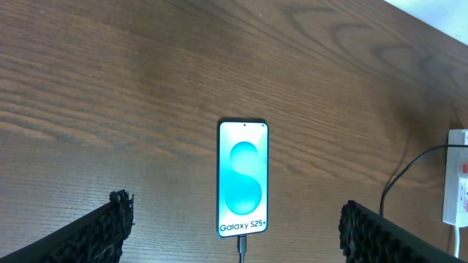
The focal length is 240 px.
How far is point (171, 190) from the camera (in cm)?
30.3
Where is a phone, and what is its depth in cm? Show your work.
Location: (243, 132)
Endpoints: (242, 234), (243, 118)
Apparent size = √((243 − 242)² + (234 − 118)²) = 116 px
Physical size ≈ 16.1 cm
Distance from the camera = focal length × physical size / apparent size = 240 × 16.1 / 116 = 33.3 cm
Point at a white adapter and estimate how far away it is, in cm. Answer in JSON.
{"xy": [455, 193], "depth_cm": 49.4}
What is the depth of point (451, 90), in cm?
53.3
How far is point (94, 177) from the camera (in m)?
0.272
